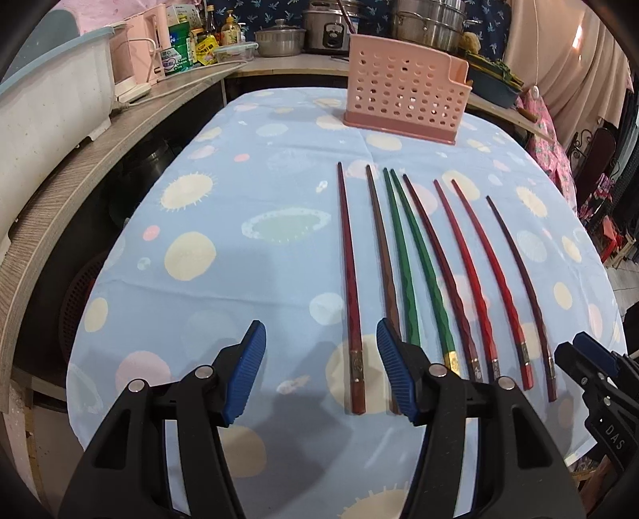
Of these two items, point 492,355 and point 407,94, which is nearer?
point 492,355

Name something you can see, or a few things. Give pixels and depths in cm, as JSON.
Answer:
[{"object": "counter", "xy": [248, 168], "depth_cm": 25.2}, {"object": "pink perforated plastic utensil holder", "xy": [399, 100], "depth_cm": 28.1}]

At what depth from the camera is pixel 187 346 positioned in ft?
0.45

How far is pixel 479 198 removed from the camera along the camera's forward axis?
0.793 ft

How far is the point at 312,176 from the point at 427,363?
0.692 ft

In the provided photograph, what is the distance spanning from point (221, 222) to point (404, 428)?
0.688 feet

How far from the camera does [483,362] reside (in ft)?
0.44

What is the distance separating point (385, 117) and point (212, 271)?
12.25 inches

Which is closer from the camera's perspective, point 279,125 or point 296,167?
point 296,167

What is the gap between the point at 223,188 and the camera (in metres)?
0.23

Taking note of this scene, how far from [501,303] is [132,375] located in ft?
0.95

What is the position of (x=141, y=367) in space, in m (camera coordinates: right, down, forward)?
(-0.124, 0.075, 0.124)

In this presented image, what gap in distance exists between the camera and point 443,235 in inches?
7.98

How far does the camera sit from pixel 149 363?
12.7 cm

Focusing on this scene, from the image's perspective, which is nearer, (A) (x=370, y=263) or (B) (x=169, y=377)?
(B) (x=169, y=377)

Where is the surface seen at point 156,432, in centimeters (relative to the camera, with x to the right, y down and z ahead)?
(-5.1, 5.5, 4.9)

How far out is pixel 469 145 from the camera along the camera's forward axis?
1.087 feet

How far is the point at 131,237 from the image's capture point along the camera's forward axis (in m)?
0.19
